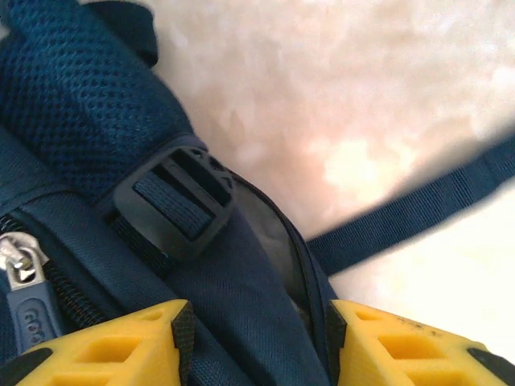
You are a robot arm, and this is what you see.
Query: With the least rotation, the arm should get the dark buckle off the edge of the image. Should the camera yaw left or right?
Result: Right
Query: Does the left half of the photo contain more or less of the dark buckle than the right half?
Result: More
